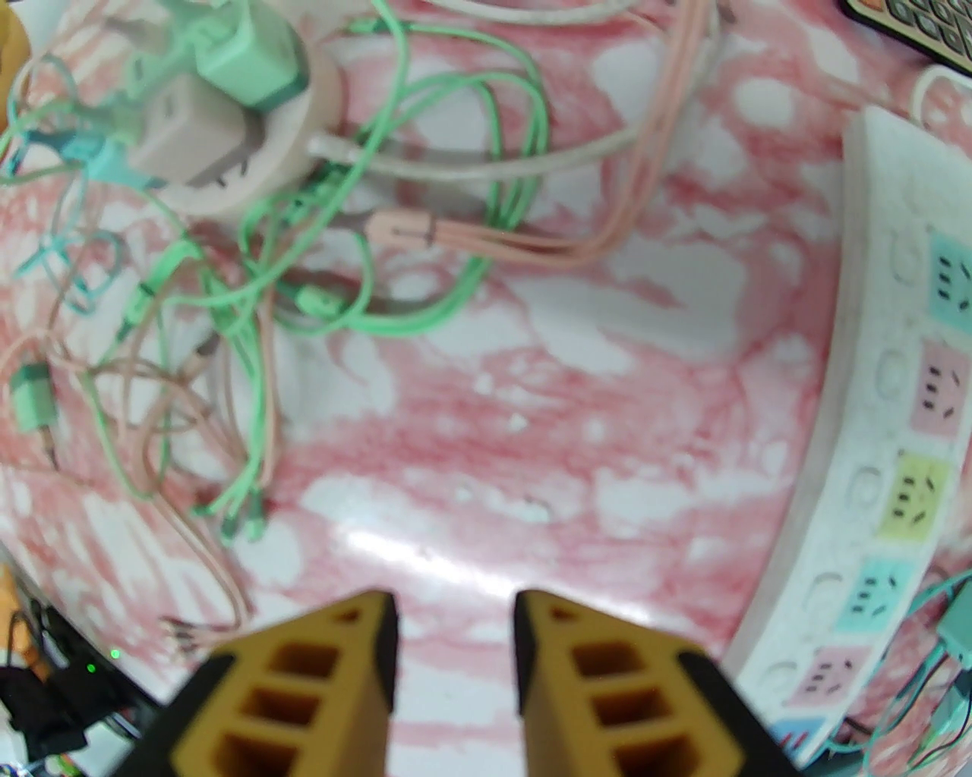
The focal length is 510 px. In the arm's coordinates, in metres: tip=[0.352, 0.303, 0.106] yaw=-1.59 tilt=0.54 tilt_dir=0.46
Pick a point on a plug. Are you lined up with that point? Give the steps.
Plug: at (258, 66)
Where the gripper would land: (534, 494)
Offset right in the picture ≈ -0.080 m
Offset up in the picture ≈ 0.153 m
Picture right, in the arm's axes = (cos(yaw), sin(yaw)) = (cos(-1.59), sin(-1.59)) = (-0.019, -1.000)
Picture up, in the arm's axes = (-sin(yaw), cos(yaw)) = (1.000, -0.019)
Move = offset right × picture right + offset up × picture up = -0.080 × (-0.019, -1.000) + 0.153 × (1.000, -0.019) = (0.155, 0.077) m
Target = tip + move = (0.352, 0.303) + (0.155, 0.077) = (0.507, 0.380) m
Length of the move = √(0.155² + 0.077²) = 0.173 m
Lined up (within 0.02 m)? 0.173 ≥ 0.02, so no
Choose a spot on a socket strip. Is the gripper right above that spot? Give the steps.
Socket strip: at (811, 659)
Where the gripper would land: (534, 494)
Offset right in the picture ≈ 0.124 m
Offset up in the picture ≈ -0.070 m
Picture right, in the arm's axes = (cos(yaw), sin(yaw)) = (cos(-1.59), sin(-1.59)) = (-0.019, -1.000)
Picture up, in the arm's axes = (-sin(yaw), cos(yaw)) = (1.000, -0.019)
Move = offset right × picture right + offset up × picture up = 0.124 × (-0.019, -1.000) + (-0.070) × (1.000, -0.019) = (-0.072, -0.123) m
Target = tip + move = (0.352, 0.303) + (-0.072, -0.123) = (0.280, 0.180) m
Length of the move = √((-0.072)² + (-0.123)²) = 0.143 m
Lined up (within 0.02 m)? 0.143 ≥ 0.02, so no
